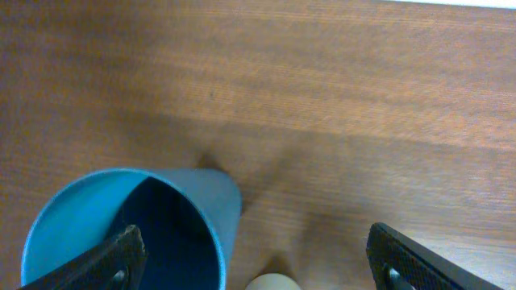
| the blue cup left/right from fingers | left by 6 cm |
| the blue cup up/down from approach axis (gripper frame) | down by 12 cm |
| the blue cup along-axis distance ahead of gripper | 11 cm |
